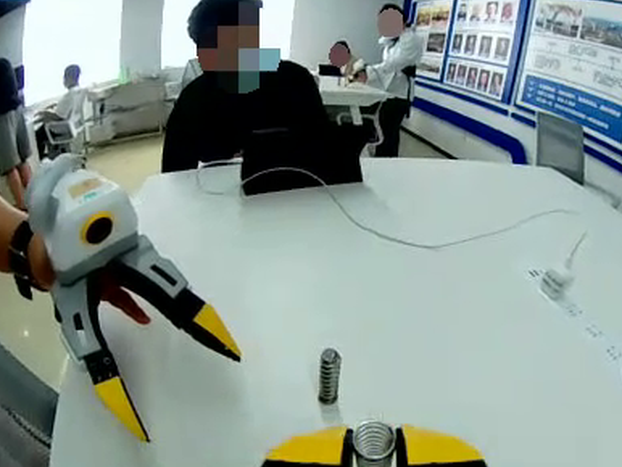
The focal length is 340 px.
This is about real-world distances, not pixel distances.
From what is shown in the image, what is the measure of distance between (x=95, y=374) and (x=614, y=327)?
1.826 feet

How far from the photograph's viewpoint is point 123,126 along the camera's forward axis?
3875mm

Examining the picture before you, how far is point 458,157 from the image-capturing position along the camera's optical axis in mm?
3189

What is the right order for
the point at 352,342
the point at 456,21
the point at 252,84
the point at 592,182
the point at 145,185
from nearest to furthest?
the point at 352,342 < the point at 145,185 < the point at 252,84 < the point at 592,182 < the point at 456,21

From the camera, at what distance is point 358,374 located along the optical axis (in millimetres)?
275

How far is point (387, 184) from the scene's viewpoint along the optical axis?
65.2 cm

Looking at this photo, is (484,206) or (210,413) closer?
(210,413)

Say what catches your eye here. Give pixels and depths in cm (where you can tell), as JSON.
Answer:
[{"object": "window", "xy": [79, 24]}, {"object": "spring", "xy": [374, 448], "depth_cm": 10.8}]

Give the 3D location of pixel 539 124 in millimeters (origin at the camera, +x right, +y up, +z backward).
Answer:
(1166, 620, -1442)

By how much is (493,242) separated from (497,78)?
2744 mm

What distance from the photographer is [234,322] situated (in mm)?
329

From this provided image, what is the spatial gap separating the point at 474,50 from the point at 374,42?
5.711 ft

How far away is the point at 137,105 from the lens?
379.1 cm

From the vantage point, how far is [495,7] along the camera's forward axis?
2.230 meters

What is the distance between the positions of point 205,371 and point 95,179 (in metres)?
0.184

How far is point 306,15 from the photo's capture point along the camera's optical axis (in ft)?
12.286

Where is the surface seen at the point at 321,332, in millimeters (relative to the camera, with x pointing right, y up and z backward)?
(9, -95, -319)
